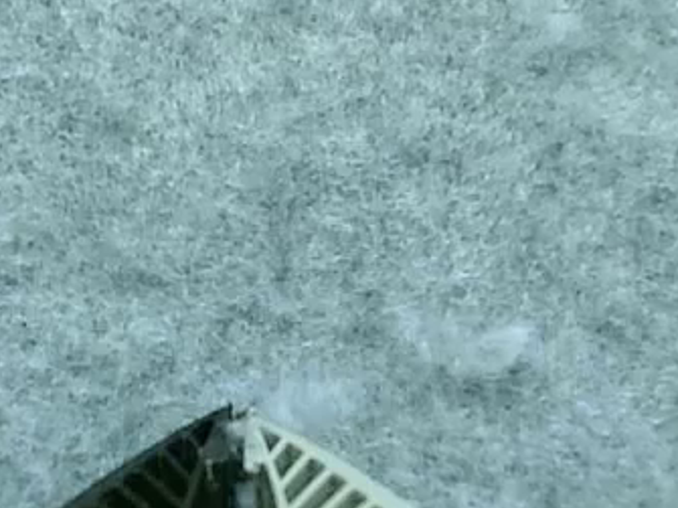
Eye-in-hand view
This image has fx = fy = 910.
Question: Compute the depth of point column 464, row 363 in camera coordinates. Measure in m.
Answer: about 0.185 m

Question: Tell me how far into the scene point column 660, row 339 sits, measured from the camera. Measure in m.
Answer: about 0.188 m

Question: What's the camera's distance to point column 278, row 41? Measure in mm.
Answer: about 195 mm

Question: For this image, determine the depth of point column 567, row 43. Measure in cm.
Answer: about 19.8 cm

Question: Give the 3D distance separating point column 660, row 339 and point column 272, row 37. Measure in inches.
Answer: about 4.0 in

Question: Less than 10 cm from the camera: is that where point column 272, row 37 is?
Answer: no

